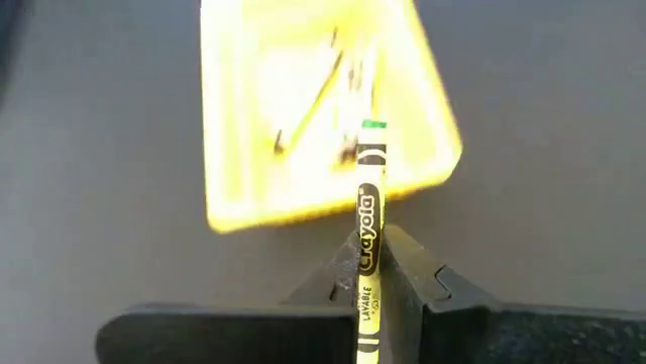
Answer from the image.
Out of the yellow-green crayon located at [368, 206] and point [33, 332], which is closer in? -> That would be the yellow-green crayon located at [368, 206].
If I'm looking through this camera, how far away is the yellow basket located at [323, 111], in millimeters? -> I'd estimate 217 mm.
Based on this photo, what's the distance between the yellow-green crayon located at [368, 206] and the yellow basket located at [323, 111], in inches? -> 5.3 in
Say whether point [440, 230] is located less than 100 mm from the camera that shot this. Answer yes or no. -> no
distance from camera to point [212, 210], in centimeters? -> Roughly 14.7 cm.
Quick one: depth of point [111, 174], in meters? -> Close to 0.236 m.
